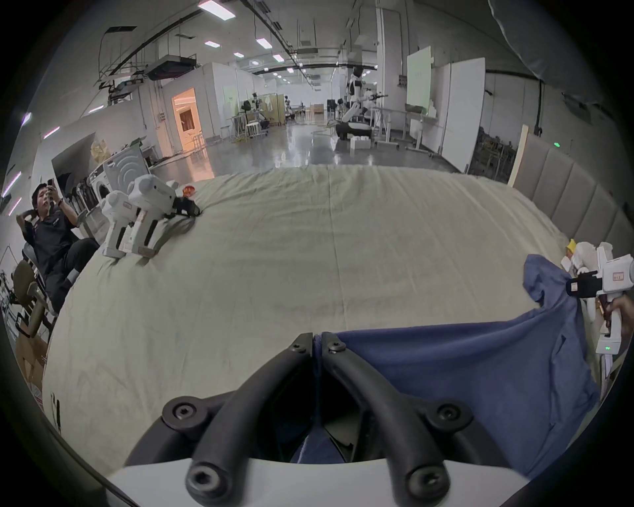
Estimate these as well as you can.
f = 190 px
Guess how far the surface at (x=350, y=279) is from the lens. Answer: 27.4cm.
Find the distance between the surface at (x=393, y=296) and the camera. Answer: 24.8cm.
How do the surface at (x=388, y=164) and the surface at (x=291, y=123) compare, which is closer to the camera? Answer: The surface at (x=388, y=164).
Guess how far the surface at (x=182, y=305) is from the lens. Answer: 24.4cm.
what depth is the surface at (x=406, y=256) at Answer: 30.2cm.
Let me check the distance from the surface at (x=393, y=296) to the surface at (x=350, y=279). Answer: 6.9cm.
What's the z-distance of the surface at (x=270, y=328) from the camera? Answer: 22.1cm.
